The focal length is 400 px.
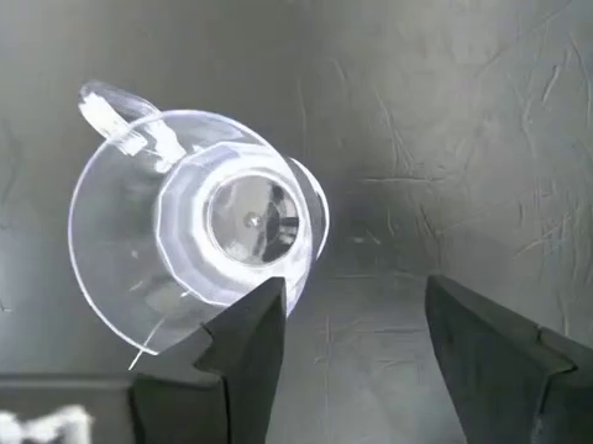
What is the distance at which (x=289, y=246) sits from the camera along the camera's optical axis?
192mm

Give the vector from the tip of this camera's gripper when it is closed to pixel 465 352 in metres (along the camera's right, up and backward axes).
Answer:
(0.019, -0.008, 0.027)

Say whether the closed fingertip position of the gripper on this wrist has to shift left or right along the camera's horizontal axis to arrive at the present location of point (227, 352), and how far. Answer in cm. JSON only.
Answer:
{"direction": "left", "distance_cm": 2.7}

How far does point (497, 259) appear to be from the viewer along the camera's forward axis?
177 millimetres

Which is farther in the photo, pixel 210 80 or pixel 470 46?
pixel 210 80

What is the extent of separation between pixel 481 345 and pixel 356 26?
0.509 feet

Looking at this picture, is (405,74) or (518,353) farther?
(405,74)

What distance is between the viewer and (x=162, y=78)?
0.659 ft

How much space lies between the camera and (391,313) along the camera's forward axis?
0.620 feet

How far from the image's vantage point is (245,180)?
19.1 cm

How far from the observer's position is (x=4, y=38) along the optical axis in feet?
0.71

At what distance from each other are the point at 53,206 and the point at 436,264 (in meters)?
0.20

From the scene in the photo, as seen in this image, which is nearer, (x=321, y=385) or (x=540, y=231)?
(x=540, y=231)

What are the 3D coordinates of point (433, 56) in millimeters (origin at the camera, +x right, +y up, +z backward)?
(61, 74, -176)

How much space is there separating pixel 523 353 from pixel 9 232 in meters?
0.25

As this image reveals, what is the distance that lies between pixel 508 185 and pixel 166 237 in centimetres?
15.7

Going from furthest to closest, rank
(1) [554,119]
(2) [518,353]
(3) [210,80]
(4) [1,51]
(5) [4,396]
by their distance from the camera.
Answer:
(4) [1,51], (3) [210,80], (1) [554,119], (2) [518,353], (5) [4,396]

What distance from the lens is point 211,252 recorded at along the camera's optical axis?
19.6cm

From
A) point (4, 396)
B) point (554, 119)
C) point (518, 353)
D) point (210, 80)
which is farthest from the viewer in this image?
point (210, 80)

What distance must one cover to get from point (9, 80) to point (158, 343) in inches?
6.36

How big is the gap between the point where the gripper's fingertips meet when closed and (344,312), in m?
0.09

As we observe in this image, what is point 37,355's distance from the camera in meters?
0.23

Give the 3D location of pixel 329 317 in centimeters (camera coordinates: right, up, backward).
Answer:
(1.6, -4.7, -19.5)

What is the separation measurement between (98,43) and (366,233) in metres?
0.16

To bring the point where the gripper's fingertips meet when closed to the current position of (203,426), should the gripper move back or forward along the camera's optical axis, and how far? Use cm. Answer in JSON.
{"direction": "back", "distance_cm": 5.7}

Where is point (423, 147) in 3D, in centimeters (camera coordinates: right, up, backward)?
(5.8, 3.4, -18.0)

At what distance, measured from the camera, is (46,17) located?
210mm
